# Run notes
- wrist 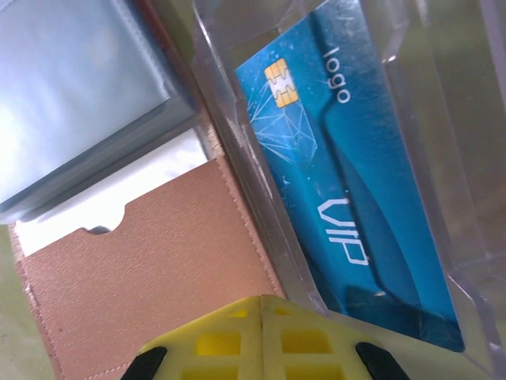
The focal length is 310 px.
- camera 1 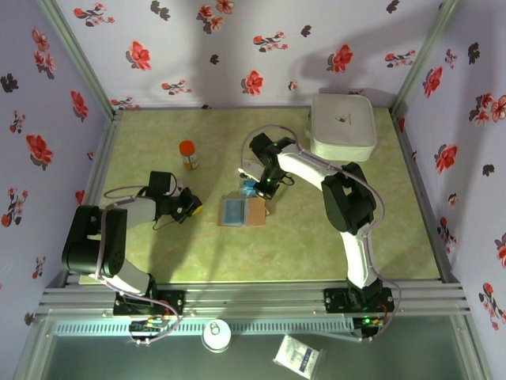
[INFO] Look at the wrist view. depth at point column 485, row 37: 9.2 cm
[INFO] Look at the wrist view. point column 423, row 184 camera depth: 10.7 cm
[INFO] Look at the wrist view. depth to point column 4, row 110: 10.7 cm
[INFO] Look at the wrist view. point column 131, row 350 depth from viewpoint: 11.9 cm
